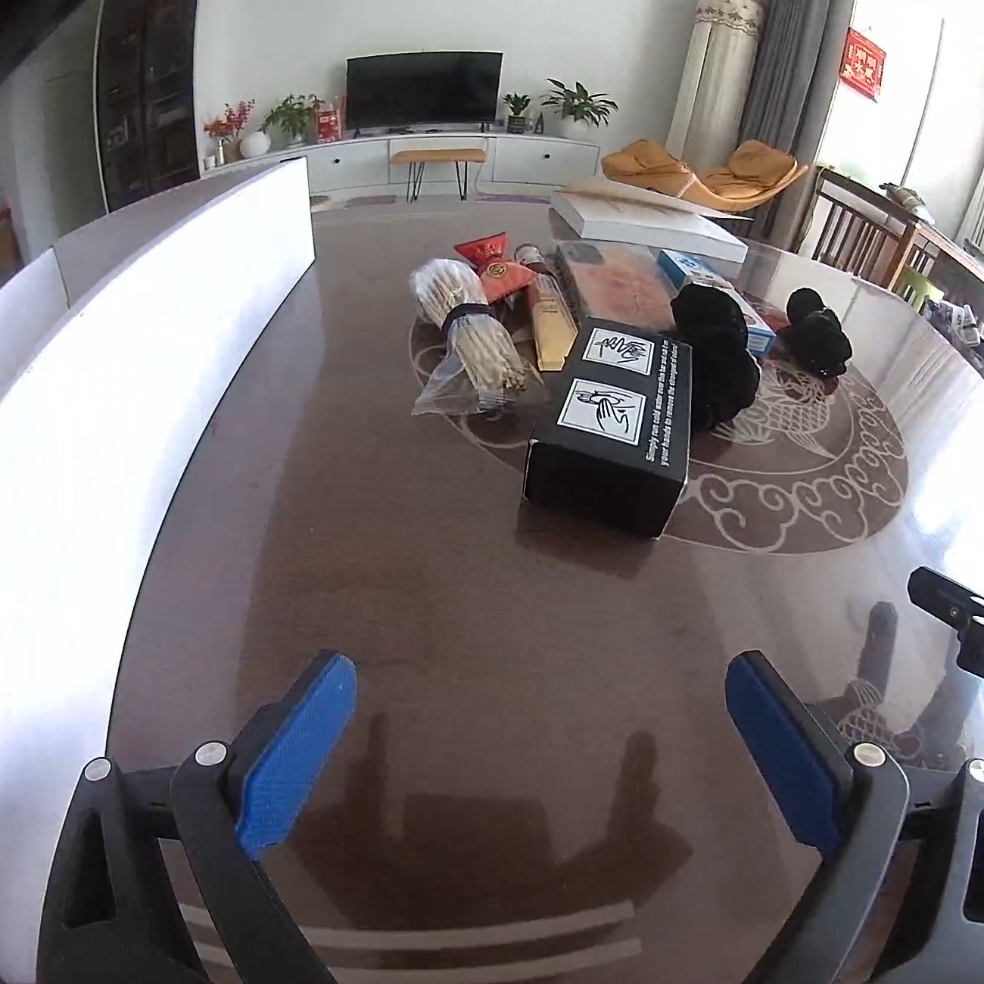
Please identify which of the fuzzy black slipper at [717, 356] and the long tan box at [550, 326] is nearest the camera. the fuzzy black slipper
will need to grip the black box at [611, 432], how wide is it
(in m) approx. 0.055 m
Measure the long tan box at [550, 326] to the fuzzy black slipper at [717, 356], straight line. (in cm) approx. 10.1 cm
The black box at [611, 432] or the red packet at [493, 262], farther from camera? the red packet
